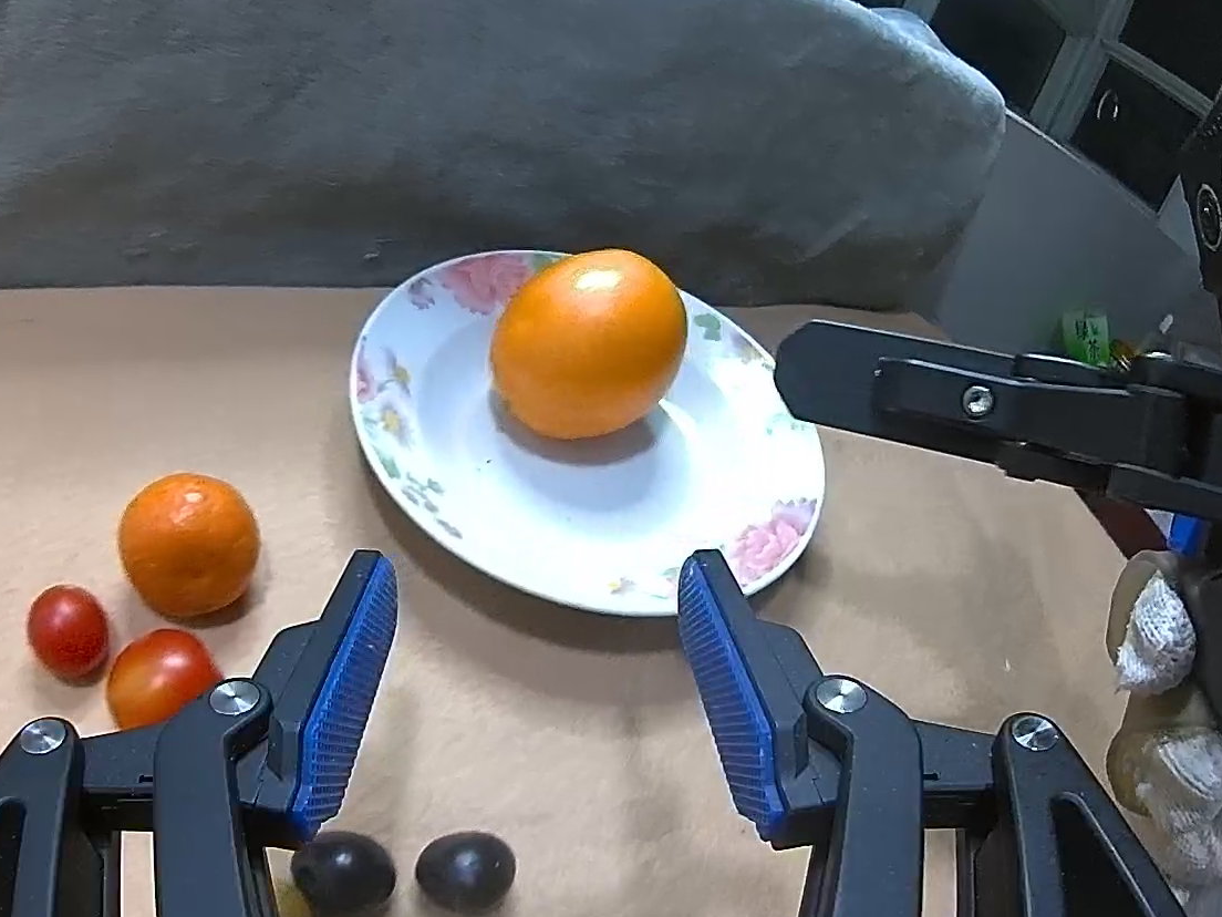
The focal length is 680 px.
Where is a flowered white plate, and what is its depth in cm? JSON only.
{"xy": [442, 474], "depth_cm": 22.2}
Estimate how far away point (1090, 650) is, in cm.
24.3
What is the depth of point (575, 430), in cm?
24.3
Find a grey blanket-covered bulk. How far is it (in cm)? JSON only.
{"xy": [331, 75], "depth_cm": 23.2}
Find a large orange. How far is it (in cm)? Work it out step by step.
Position in the image: (588, 343)
Edge pixels: (490, 345), (685, 345)
Span in the image = 685 - 490 = 195 px
Physical span ≈ 6.9 cm
Distance from the camera = focal length · physical span / span in the image = 680 · 6.9 / 195 = 24.1 cm
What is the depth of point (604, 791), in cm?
16.7
